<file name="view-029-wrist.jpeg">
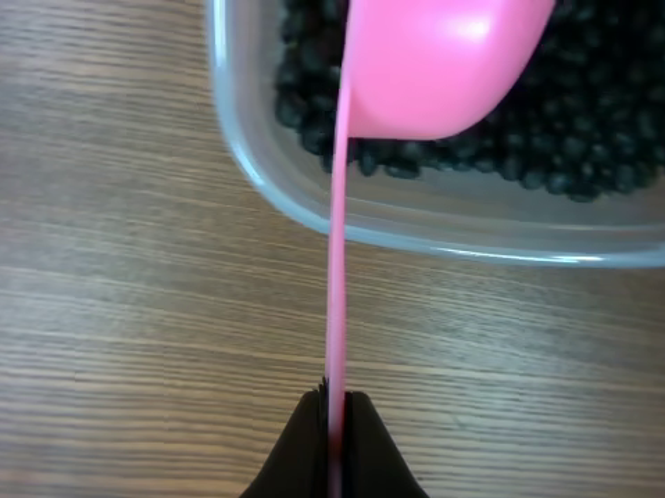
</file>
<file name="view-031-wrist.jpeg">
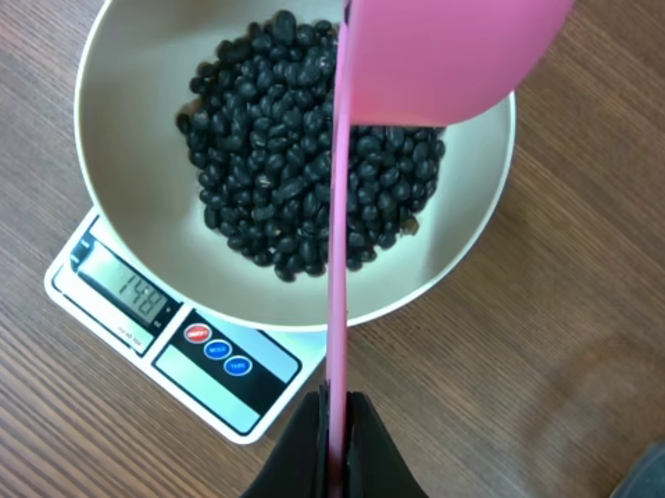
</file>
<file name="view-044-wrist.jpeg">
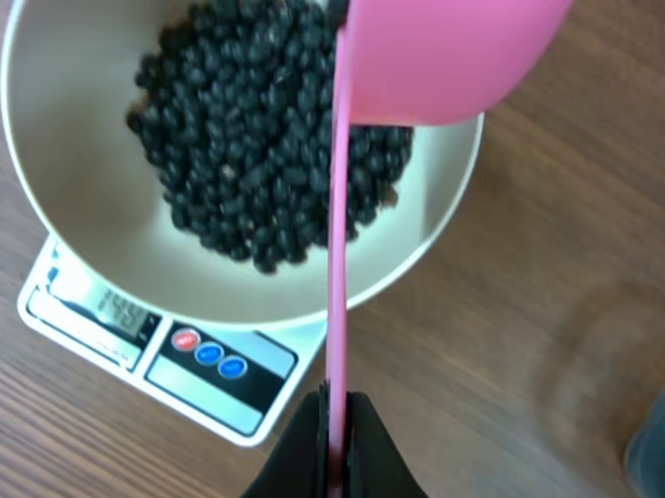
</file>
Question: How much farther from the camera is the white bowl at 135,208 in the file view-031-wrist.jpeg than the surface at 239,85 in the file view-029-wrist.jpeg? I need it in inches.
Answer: 3 inches.

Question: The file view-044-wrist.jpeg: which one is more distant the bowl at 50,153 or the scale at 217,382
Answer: The scale.

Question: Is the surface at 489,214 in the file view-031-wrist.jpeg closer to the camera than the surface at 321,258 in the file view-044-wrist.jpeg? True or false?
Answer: True.

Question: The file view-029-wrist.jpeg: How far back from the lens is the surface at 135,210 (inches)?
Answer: About 8 inches.

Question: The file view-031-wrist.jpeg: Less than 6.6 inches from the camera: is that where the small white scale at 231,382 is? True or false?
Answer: False.

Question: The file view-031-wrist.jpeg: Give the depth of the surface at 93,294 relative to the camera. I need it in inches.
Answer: About 10 inches.

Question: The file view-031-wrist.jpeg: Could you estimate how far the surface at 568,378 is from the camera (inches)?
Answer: About 11 inches.

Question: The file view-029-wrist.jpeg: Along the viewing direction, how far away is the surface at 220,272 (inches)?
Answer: About 8 inches.

